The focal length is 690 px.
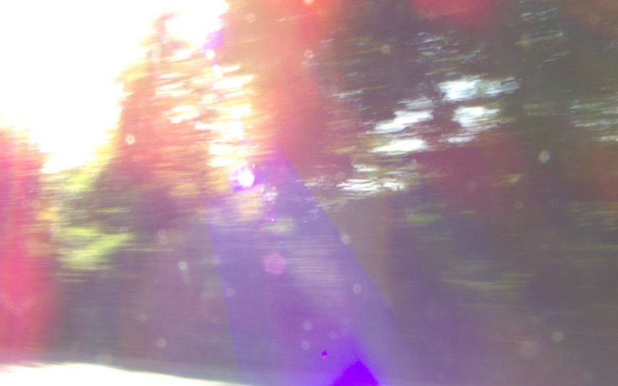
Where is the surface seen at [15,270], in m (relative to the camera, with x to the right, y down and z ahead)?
(-5.17, 1.31, 11.92)

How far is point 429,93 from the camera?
7615 millimetres

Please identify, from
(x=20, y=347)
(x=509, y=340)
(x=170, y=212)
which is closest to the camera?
(x=509, y=340)

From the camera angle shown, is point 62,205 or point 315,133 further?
point 62,205

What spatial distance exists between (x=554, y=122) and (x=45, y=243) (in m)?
8.44

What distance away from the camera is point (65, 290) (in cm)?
1146

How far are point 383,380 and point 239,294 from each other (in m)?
2.32

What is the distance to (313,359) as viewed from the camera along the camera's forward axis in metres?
8.98

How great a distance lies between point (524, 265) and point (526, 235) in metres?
0.80

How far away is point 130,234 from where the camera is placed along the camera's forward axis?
11.6 metres

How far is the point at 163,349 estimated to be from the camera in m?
9.95

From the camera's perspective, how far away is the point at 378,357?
28.7 ft

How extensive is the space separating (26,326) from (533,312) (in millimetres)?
8331

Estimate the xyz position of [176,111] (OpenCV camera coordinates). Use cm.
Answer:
(-323, -187, 1688)

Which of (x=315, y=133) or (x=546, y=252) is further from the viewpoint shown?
(x=315, y=133)

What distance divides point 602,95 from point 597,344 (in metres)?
3.47

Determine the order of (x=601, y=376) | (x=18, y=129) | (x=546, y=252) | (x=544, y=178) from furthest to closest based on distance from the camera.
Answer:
(x=18, y=129) → (x=544, y=178) → (x=546, y=252) → (x=601, y=376)

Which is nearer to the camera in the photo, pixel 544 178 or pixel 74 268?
pixel 544 178

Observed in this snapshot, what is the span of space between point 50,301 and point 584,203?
836cm

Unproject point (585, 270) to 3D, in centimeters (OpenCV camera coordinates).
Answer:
(406, 111, 1024)

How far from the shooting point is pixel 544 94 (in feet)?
29.7

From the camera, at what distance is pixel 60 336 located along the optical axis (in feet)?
37.3

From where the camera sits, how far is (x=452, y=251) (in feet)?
30.7
